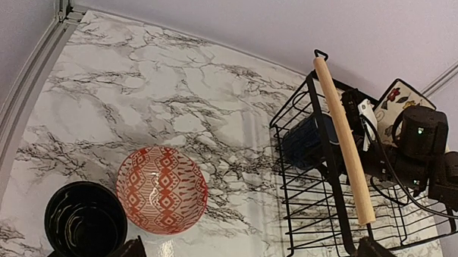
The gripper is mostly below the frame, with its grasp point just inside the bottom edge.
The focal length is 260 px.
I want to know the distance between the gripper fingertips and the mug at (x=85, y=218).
0.284 metres from the fingertips.
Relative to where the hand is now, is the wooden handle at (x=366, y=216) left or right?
I'm going with right.
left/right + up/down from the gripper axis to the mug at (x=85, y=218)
Move the gripper 0.211 metres left and 0.138 metres down.
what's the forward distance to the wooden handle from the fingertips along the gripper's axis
I'd say 0.111 metres.
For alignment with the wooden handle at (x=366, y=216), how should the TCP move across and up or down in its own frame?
You'd move 0.122 metres right and 0.099 metres down.
